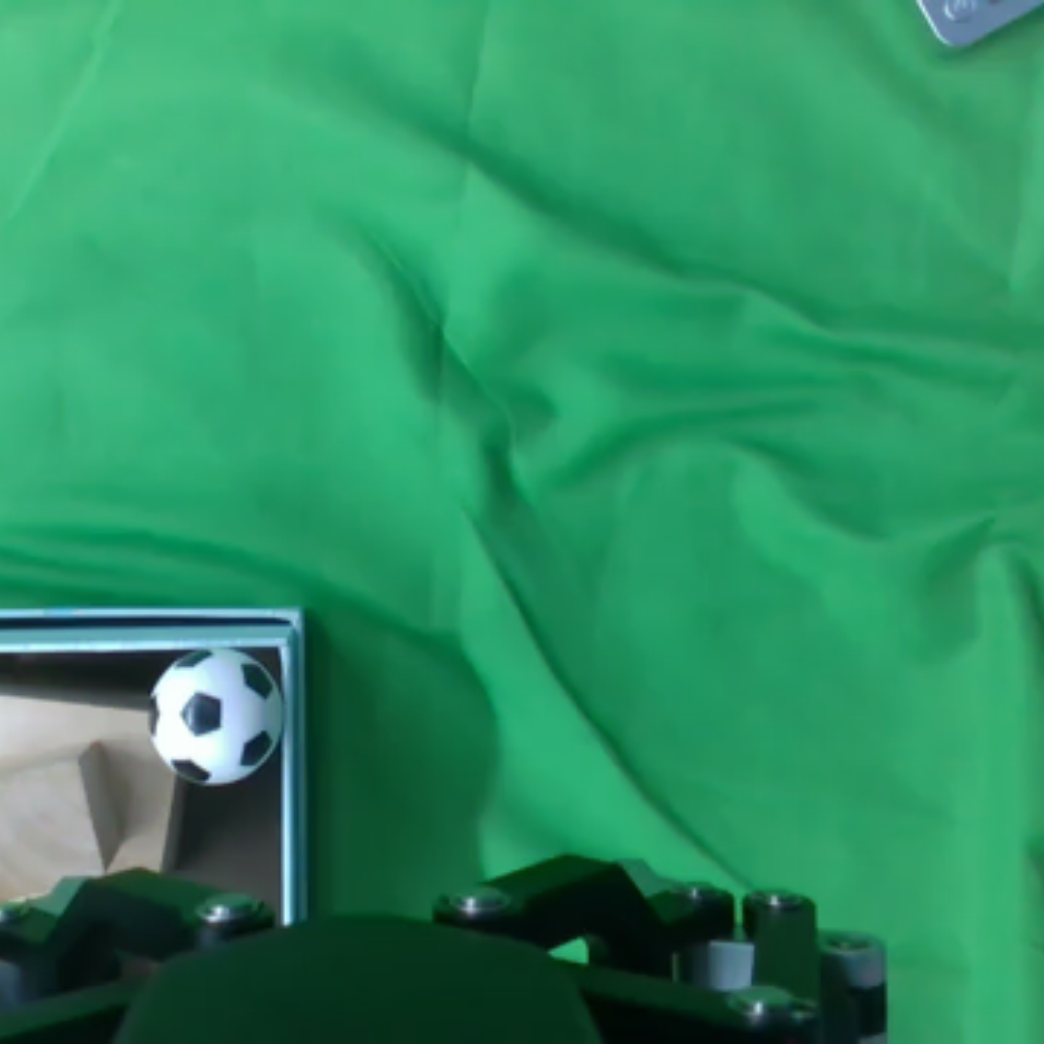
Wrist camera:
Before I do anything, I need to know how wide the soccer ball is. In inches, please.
1.3 inches
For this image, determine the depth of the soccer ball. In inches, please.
13.0 inches
